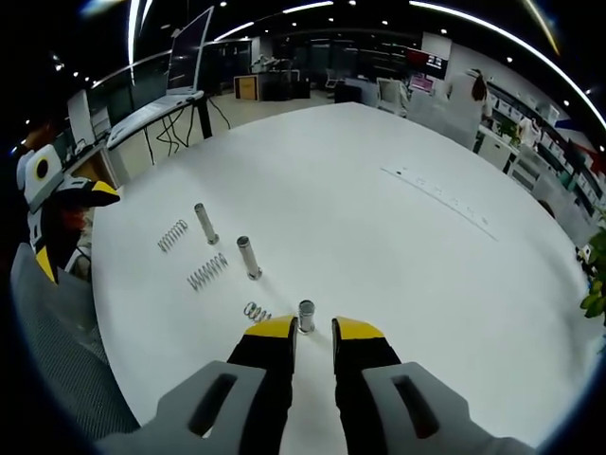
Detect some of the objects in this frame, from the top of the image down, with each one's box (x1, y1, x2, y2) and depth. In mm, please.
white chair: [325, 68, 345, 89], 3793 mm
white chair: [377, 78, 409, 118], 1856 mm
white chair: [407, 89, 436, 128], 875 mm
metal pin: [194, 203, 219, 245], 236 mm
metal spring: [157, 220, 188, 252], 256 mm
metal pin: [237, 236, 262, 280], 205 mm
metal spring: [187, 253, 228, 291], 216 mm
metal pin: [298, 300, 315, 335], 136 mm
metal spring: [243, 301, 272, 323], 186 mm

